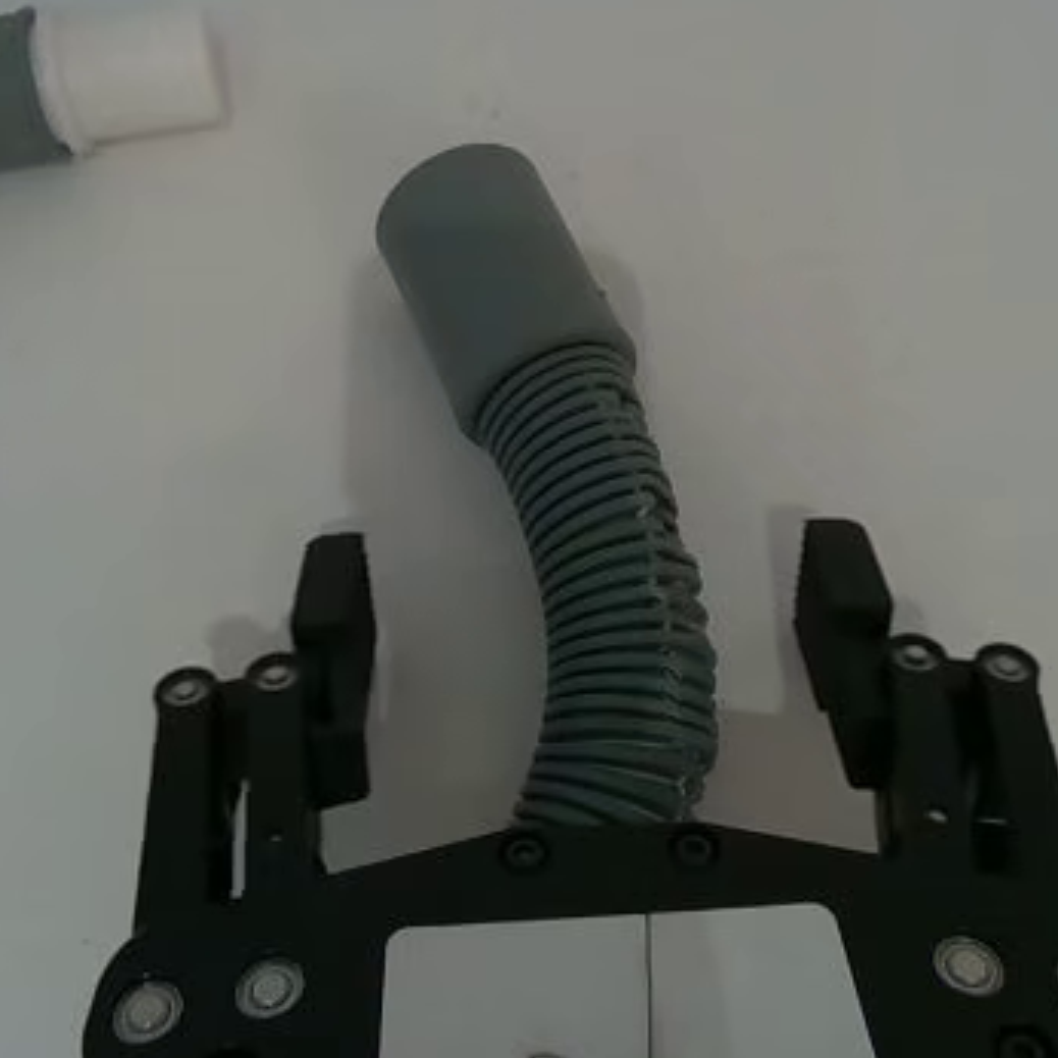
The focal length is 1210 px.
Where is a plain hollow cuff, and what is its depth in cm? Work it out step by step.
Location: (478, 267)
Opposite edges: (434, 160), (532, 357)
Apparent size = √((532 - 434)² + (357 - 160)²) = 220 px
Actual size ≈ 3.3 cm
Distance = focal length × actual size / apparent size = 1210 × 3.3 / 220 = 18.1 cm
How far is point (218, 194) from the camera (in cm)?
20.1
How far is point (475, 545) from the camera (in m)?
0.175
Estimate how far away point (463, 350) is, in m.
0.169
